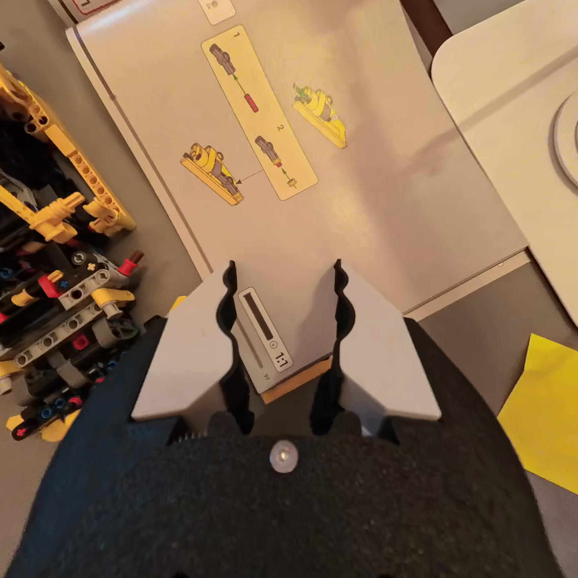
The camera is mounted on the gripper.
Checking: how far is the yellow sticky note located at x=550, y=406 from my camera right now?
It's roughly 14.8 centimetres from the lens.
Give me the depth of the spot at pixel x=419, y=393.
Looks like 6.5 centimetres.
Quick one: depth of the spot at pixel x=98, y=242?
14.9 centimetres, roughly.
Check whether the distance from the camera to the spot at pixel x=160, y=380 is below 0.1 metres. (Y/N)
Y
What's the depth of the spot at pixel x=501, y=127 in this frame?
The depth is 15.8 centimetres.
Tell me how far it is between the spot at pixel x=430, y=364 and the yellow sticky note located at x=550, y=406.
Close to 14.7 centimetres.
